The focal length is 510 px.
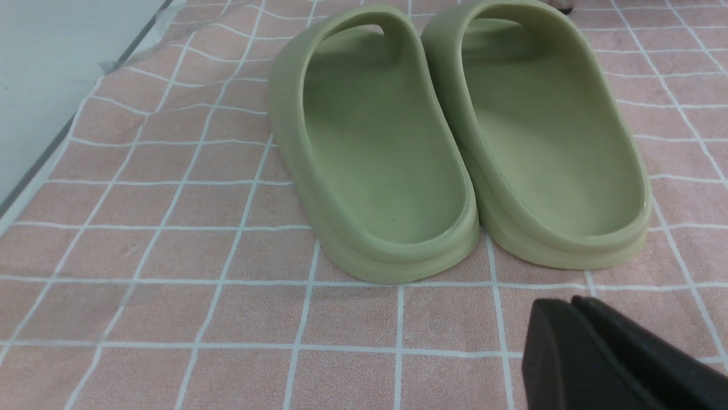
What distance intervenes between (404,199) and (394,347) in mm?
85

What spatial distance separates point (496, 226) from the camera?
0.275m

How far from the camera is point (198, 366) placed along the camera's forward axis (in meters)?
0.244

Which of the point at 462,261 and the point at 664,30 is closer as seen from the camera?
the point at 462,261

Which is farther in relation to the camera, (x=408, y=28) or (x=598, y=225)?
(x=408, y=28)

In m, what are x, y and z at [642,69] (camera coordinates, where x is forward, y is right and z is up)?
(0.402, 0.215, 0.110)

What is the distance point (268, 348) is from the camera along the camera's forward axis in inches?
9.78

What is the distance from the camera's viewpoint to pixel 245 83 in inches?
16.51

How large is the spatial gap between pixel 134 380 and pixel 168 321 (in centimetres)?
3.3

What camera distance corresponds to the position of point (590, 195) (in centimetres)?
28.2

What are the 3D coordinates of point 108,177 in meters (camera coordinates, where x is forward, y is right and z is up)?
(0.352, -0.176, 0.023)

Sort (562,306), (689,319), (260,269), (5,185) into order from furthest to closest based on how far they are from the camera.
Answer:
(5,185) → (260,269) → (689,319) → (562,306)

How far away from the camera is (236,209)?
320 millimetres

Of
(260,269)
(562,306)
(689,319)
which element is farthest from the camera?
(260,269)

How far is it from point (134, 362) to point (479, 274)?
0.579ft

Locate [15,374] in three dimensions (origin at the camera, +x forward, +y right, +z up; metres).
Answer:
(0.247, -0.169, -0.079)

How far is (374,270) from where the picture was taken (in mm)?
261

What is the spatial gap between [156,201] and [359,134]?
138mm

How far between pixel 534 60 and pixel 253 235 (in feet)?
0.720

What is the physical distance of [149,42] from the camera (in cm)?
49.2

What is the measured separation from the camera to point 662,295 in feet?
0.836

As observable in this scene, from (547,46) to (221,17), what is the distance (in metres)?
0.319

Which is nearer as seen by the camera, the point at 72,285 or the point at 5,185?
the point at 72,285
